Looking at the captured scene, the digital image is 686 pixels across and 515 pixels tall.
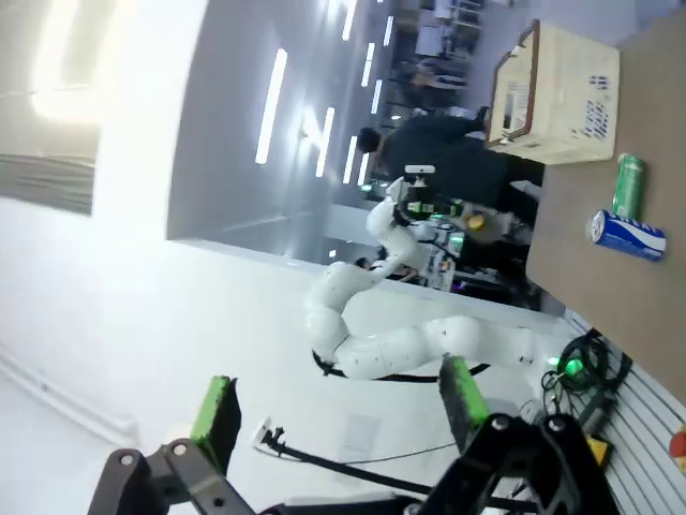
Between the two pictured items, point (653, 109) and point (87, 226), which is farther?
point (87, 226)

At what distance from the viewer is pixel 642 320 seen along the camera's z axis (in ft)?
1.54

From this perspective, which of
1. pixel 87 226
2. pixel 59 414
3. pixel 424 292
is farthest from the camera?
pixel 59 414

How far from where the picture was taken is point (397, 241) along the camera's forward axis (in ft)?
3.81

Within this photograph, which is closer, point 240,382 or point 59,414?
point 240,382

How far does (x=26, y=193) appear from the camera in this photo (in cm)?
217.7

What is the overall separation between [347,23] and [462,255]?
3.14 m

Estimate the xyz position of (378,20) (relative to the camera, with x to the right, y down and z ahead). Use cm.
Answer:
(53.0, -357.5, 483.6)

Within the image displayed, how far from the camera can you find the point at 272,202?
3518 millimetres

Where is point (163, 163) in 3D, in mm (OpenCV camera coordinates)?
(-990, -557, 1911)

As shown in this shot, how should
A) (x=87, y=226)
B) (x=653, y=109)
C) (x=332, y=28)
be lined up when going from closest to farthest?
(x=653, y=109) → (x=87, y=226) → (x=332, y=28)

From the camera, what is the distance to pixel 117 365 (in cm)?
221.4

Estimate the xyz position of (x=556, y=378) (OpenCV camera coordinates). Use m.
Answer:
(0.529, 0.281, 0.819)

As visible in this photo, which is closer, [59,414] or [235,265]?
[235,265]

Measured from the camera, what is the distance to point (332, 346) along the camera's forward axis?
960 millimetres

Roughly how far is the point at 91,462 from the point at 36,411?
2.555 feet

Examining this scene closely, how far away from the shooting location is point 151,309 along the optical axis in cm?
208.8

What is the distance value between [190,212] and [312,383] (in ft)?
4.08

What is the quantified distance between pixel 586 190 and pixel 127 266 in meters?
2.28

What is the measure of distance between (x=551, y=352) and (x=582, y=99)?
0.61m

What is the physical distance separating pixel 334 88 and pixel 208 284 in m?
3.18

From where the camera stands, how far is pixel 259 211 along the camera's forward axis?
328.1 cm

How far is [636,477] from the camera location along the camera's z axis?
18.89 inches
